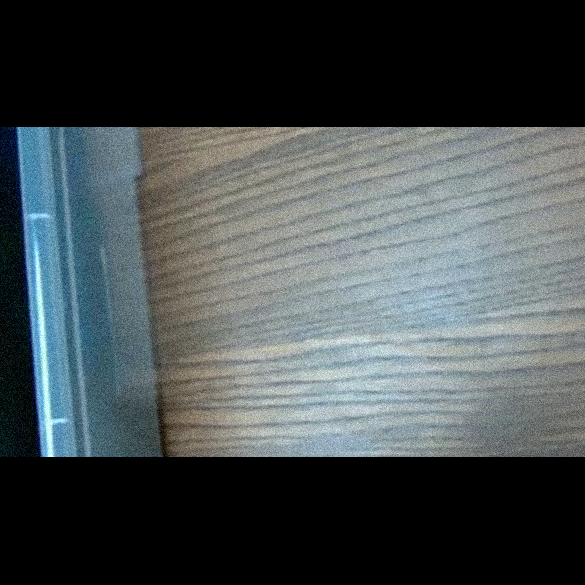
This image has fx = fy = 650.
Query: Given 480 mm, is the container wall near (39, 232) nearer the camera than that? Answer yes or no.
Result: Yes.
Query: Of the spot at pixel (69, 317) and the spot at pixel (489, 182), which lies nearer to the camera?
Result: The spot at pixel (69, 317).
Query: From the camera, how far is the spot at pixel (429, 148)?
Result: 365 mm.
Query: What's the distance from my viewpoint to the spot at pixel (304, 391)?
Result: 363 mm.
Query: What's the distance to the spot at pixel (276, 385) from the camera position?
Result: 367 mm.
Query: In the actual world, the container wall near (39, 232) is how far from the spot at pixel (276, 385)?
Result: 160 mm.
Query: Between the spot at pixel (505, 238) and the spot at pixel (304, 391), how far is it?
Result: 138 mm.
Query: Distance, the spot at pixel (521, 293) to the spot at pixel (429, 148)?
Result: 95 mm.
